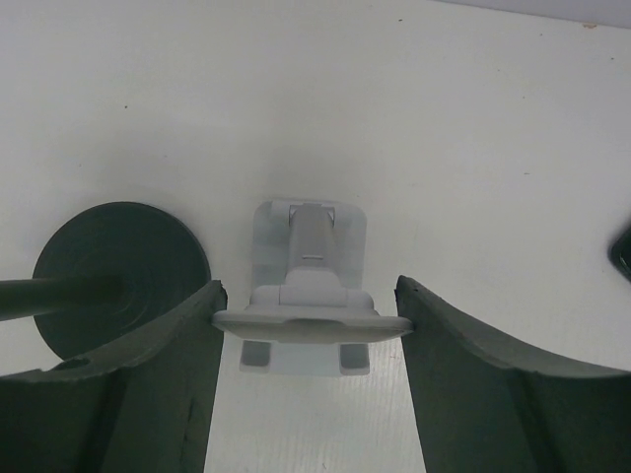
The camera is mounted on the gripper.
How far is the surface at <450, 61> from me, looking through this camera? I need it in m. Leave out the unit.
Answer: 0.273
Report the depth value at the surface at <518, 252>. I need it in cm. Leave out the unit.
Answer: 26.1
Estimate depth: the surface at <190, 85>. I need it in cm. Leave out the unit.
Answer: 26.9
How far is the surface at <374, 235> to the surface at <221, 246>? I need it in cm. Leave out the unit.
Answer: 10.3
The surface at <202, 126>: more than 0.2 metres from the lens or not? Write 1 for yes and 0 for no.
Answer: 1
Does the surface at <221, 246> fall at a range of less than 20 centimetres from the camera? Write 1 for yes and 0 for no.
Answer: 0
